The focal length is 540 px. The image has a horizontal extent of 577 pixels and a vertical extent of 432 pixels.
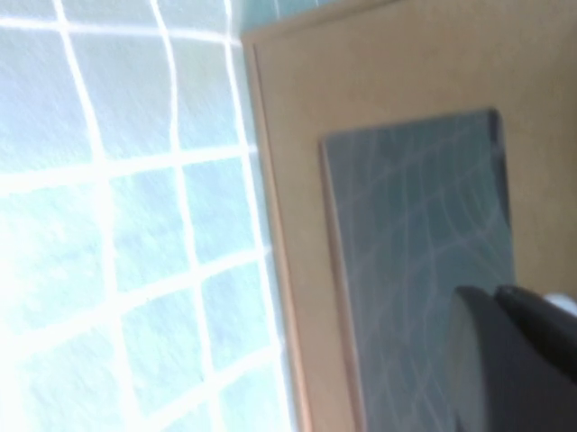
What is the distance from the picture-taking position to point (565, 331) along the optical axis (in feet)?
0.278

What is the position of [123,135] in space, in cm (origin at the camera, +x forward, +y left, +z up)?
(19.8, 5.7, 3.2)

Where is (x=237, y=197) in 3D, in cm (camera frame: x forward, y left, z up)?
(24.6, 2.0, 1.1)

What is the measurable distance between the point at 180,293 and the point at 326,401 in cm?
9.2

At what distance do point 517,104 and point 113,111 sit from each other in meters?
0.138

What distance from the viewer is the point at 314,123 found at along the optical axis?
23.3cm

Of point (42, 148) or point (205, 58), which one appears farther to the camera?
point (205, 58)

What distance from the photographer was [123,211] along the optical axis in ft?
0.642

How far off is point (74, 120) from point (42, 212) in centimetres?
3.4

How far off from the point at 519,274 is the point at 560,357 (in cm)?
12.2

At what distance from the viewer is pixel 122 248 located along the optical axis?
0.639 ft

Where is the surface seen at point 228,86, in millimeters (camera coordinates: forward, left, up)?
(245, 24, 61)

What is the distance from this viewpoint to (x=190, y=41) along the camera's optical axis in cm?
22.8

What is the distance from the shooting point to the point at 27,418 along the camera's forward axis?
0.164 meters

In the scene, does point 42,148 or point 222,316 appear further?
point 222,316

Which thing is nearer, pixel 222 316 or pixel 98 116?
pixel 98 116

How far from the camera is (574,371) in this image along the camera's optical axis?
0.068m

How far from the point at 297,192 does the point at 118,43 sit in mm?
96

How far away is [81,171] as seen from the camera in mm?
183

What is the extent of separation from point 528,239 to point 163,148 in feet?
0.448

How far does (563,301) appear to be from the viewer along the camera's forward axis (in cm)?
17.8
